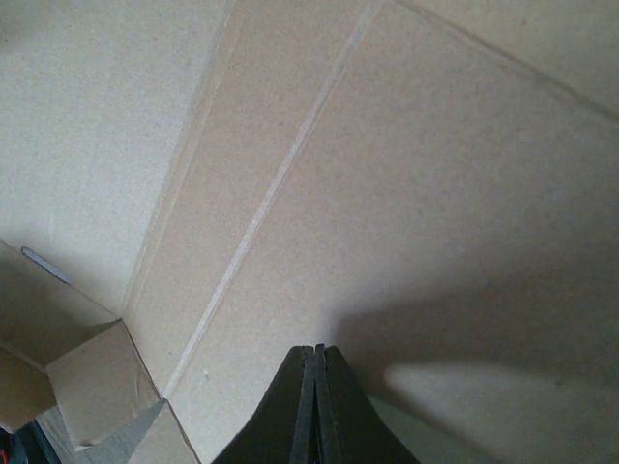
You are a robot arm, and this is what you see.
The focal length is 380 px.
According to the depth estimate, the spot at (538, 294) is seven centimetres from the camera.
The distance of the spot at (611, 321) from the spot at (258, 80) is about ten centimetres.
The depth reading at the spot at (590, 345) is seven centimetres.
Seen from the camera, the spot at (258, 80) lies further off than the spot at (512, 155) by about four centimetres.
